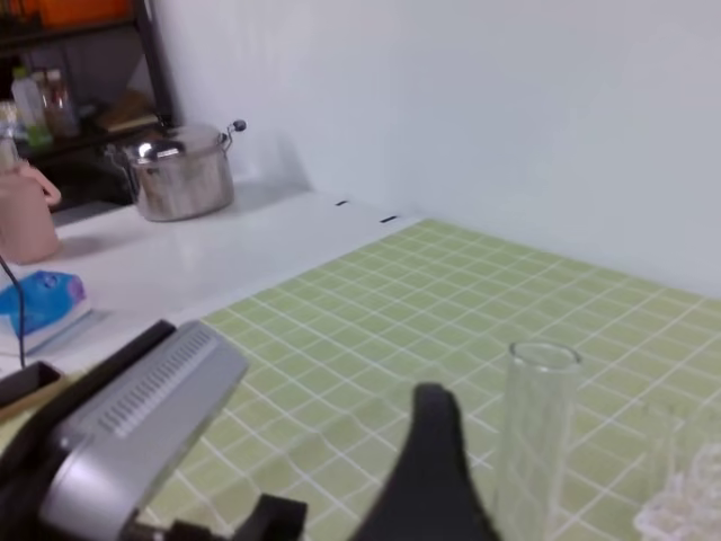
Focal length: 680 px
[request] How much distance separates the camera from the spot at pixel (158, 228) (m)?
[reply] approximately 1.318 m
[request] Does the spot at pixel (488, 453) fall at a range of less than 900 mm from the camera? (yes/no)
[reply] yes
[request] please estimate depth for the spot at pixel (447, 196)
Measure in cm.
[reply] approximately 110.5 cm
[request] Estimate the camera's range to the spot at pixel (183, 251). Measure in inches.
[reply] approximately 46.6 in
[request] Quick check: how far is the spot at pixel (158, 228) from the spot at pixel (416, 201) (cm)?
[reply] approximately 50.4 cm
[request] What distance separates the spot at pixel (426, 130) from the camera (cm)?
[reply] approximately 109.4 cm
